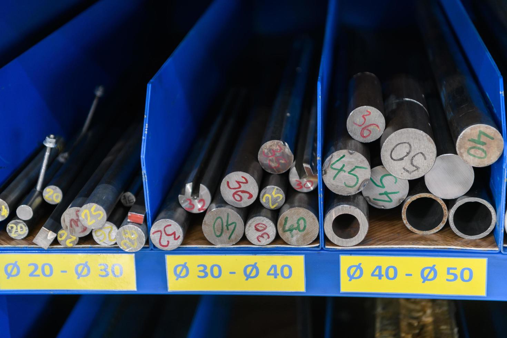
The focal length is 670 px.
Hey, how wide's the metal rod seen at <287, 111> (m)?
About 0.031 metres

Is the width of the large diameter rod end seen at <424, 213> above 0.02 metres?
Yes

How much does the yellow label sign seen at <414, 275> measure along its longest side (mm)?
About 140 millimetres

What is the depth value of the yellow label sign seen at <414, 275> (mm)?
About 643 millimetres

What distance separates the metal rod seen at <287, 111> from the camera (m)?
About 0.742 metres

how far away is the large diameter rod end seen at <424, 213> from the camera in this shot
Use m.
About 0.670 metres

